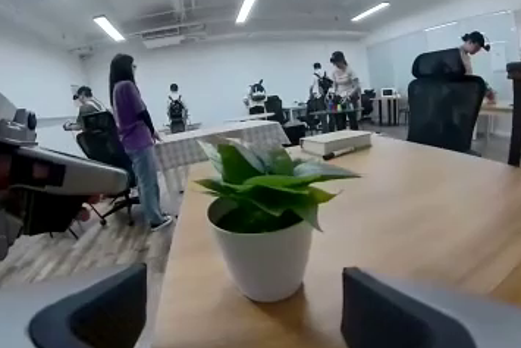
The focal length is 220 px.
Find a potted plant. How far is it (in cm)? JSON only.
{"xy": [272, 244], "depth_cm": 17.5}
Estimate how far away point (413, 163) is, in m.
0.493
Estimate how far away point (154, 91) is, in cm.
511.1
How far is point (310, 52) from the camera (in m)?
5.532
